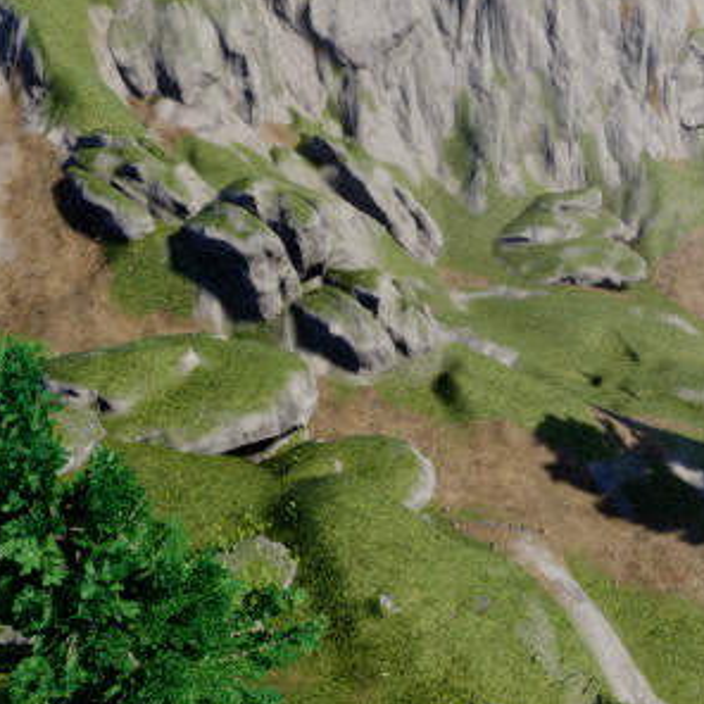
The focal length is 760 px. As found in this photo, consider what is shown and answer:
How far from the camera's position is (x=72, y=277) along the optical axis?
39328 millimetres

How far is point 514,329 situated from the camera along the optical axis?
54.8 m

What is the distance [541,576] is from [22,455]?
19.8m

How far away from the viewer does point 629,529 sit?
3346 cm

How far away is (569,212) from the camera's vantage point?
214 feet

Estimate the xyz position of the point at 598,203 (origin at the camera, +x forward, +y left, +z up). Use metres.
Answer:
(66.12, -20.33, 12.20)

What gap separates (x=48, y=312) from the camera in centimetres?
3749

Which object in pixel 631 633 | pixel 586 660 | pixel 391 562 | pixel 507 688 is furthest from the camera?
pixel 631 633

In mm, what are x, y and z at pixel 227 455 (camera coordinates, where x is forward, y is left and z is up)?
(25718, 4342, -3614)

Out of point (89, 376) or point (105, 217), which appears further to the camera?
point (105, 217)

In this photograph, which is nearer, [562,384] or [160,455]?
[160,455]

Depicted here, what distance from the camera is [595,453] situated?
35.8 metres

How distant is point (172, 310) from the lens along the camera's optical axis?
1507 inches

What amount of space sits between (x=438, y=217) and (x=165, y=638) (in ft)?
193

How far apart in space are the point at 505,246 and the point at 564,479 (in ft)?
110

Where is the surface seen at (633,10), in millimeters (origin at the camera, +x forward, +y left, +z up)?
(69302, -24011, 29176)

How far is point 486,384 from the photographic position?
1462 inches

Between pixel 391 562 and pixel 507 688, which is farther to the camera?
pixel 391 562

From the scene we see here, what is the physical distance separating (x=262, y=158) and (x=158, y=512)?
40462mm

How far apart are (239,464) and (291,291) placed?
47.7 ft

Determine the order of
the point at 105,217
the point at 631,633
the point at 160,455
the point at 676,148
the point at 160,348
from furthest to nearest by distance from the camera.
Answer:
the point at 676,148 → the point at 105,217 → the point at 631,633 → the point at 160,348 → the point at 160,455

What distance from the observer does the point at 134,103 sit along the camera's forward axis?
56298mm

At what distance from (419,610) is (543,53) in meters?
60.5
